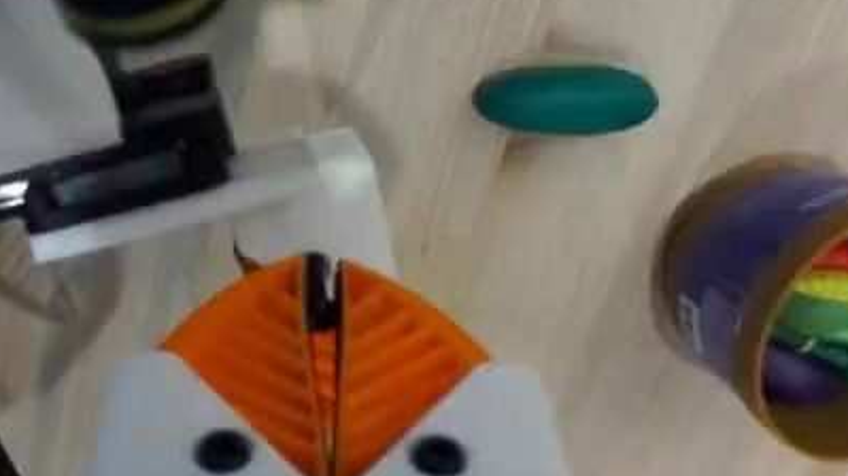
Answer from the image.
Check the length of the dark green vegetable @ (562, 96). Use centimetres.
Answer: Maybe 8.9 centimetres.
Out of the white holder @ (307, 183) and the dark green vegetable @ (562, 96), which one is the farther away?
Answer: The dark green vegetable, I'd say.
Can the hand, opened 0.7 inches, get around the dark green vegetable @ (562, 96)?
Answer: no
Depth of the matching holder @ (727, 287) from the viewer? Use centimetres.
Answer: It's 37.8 centimetres away.
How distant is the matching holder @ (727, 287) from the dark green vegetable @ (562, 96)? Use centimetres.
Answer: roughly 12.4 centimetres
